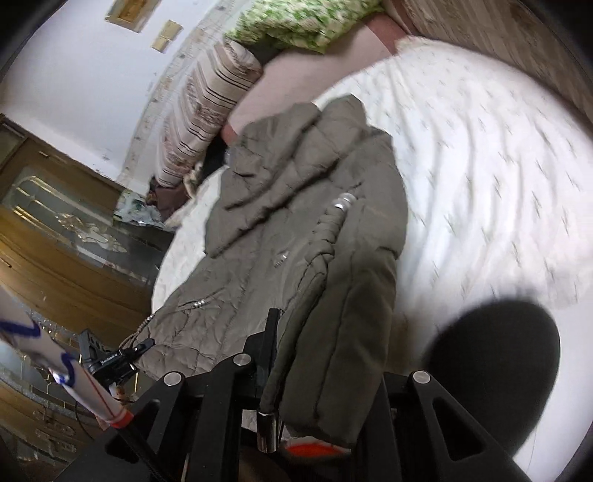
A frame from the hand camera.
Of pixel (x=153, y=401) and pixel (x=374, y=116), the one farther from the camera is pixel (x=374, y=116).
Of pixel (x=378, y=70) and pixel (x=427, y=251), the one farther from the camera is pixel (x=378, y=70).
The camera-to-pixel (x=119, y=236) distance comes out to 115.6 centimeters.
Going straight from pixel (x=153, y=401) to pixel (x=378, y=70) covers 70.7 centimeters.
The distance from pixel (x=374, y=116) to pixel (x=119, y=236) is 150.8 centimeters.
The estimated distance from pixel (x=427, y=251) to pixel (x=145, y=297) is 146.9 centimeters.
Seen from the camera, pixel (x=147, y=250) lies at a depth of 128.2 centimeters.
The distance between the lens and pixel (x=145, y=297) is 119.2 centimeters.
